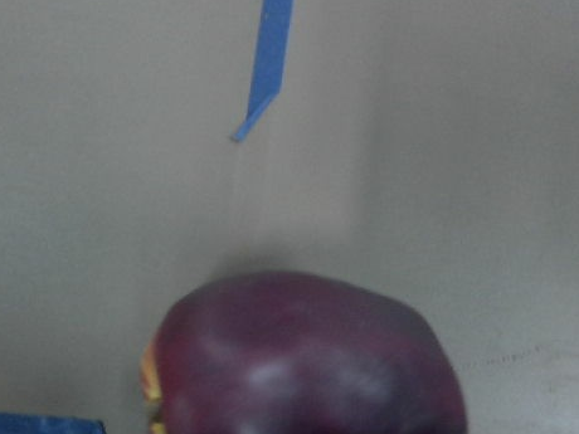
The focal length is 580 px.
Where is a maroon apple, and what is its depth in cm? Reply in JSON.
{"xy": [303, 391], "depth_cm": 13.9}
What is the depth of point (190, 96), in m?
0.187
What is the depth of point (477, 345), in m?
0.210
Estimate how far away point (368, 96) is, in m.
0.196
